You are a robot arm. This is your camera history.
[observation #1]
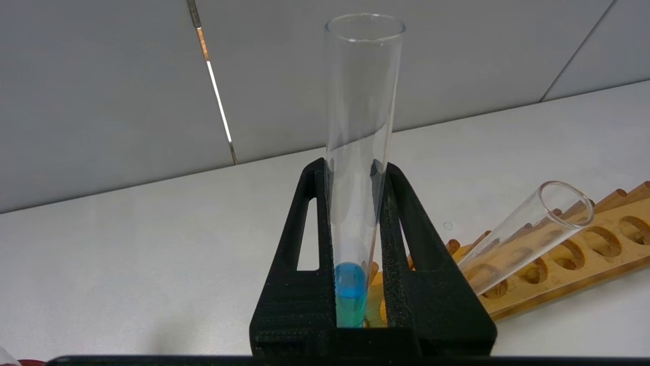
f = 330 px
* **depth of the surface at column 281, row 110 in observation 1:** 0.32 meters
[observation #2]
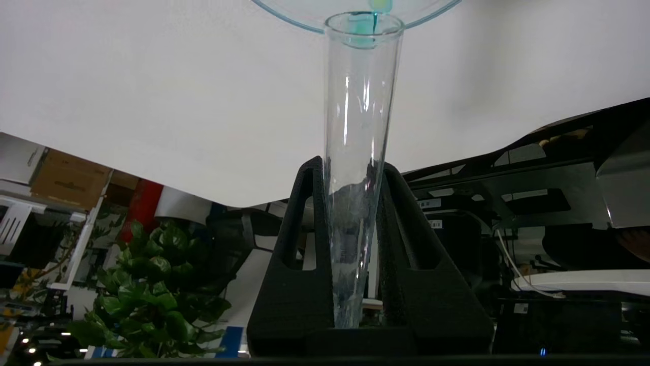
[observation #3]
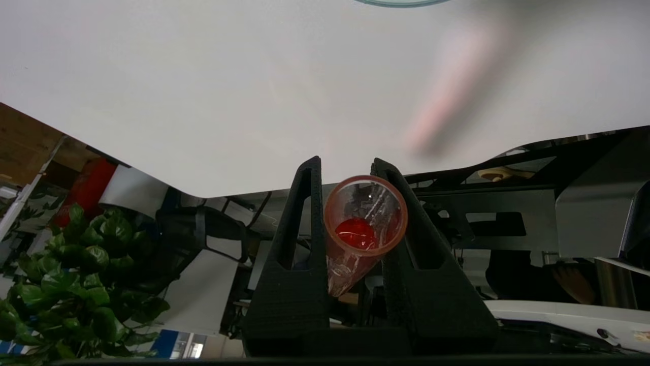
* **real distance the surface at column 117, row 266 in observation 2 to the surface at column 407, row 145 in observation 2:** 2.31 meters
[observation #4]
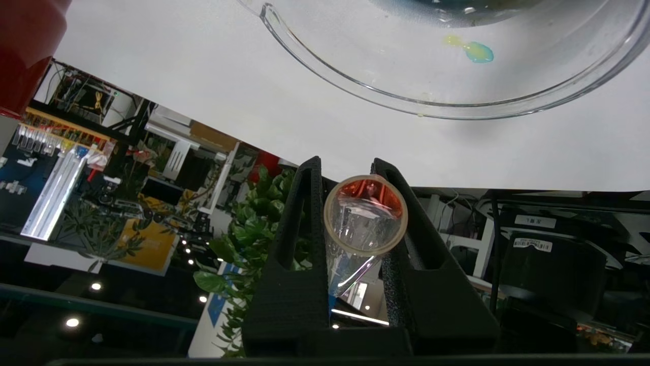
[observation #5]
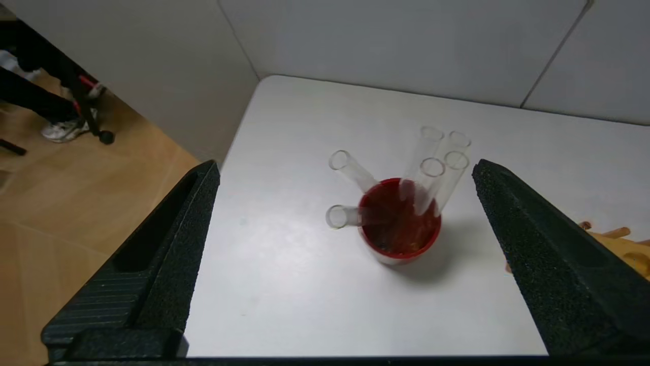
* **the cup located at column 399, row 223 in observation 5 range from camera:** 0.36 meters
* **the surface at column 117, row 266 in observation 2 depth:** 2.05 meters
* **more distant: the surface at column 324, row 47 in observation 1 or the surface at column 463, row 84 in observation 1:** the surface at column 463, row 84 in observation 1
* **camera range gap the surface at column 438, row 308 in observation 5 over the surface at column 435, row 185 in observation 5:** 0.09 meters
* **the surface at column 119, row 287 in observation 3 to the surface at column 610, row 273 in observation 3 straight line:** 2.14 meters
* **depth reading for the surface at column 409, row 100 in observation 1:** 0.36 meters
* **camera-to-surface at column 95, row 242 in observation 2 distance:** 3.38 meters
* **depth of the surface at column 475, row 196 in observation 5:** 0.41 meters
